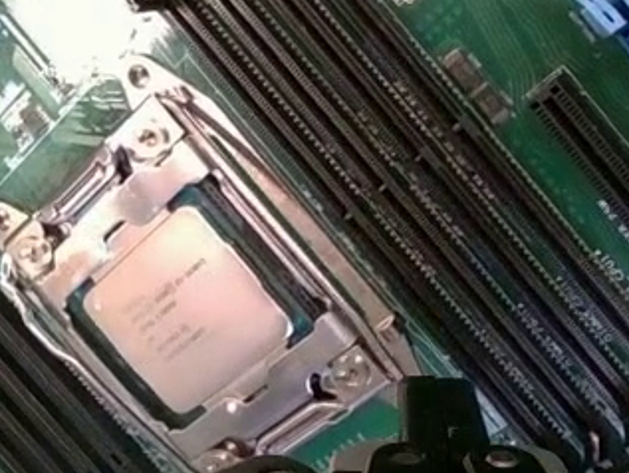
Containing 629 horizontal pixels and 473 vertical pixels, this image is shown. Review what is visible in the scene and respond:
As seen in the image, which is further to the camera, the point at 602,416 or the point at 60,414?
the point at 60,414

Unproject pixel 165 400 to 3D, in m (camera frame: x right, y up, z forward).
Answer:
(-0.036, -0.040, 0.196)

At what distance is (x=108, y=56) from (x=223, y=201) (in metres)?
0.043

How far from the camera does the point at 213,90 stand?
0.174 meters

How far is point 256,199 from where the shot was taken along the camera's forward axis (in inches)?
6.92

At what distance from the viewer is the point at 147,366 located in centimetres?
19.5

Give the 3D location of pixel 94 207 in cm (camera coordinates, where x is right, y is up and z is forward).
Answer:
(-5.1, 0.7, 18.7)

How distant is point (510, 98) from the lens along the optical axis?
0.154 m

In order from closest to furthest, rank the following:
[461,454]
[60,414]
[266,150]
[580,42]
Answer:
[461,454] < [580,42] < [266,150] < [60,414]

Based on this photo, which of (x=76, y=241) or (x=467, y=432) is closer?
(x=467, y=432)

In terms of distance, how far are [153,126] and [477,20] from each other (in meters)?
0.073

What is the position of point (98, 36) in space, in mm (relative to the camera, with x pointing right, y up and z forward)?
(-49, 45, 179)

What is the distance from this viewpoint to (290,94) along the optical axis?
163 millimetres

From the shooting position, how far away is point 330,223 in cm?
17.5

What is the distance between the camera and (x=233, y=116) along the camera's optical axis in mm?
174

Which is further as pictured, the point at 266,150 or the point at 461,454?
the point at 266,150

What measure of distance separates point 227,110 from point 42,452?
4.42 inches

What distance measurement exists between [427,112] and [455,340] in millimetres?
51

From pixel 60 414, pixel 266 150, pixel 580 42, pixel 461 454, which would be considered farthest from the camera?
pixel 60 414

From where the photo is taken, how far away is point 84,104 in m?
0.186

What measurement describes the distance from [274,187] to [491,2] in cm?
6.1

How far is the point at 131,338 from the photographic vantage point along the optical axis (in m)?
0.193

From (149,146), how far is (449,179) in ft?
0.220
